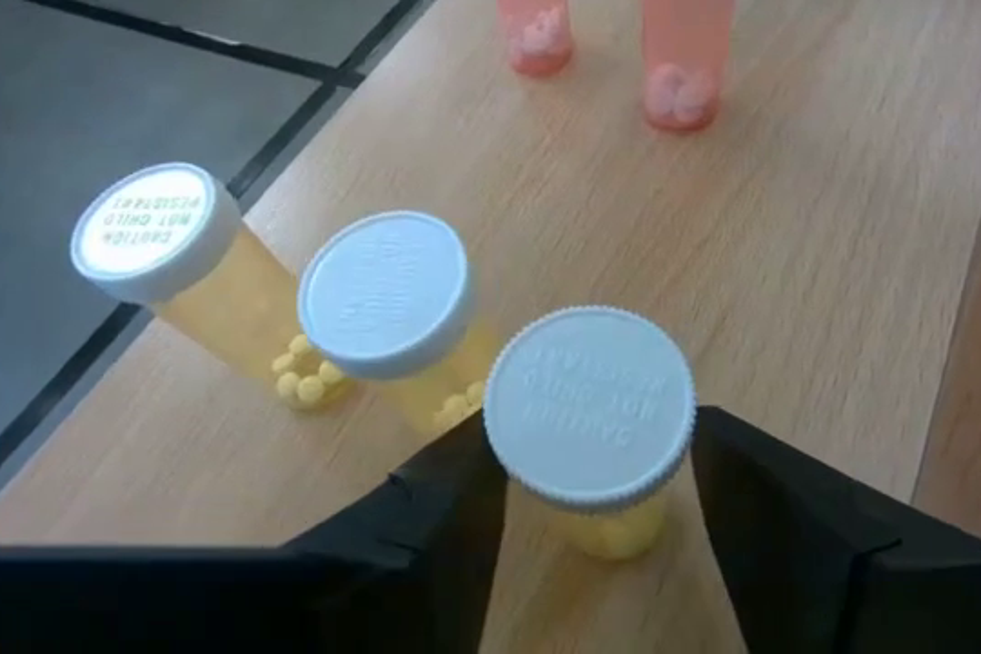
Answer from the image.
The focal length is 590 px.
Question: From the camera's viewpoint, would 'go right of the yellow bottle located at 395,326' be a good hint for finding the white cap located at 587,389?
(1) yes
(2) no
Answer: (1)

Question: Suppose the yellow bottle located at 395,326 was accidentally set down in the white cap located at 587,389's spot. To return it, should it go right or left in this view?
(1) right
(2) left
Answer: (2)

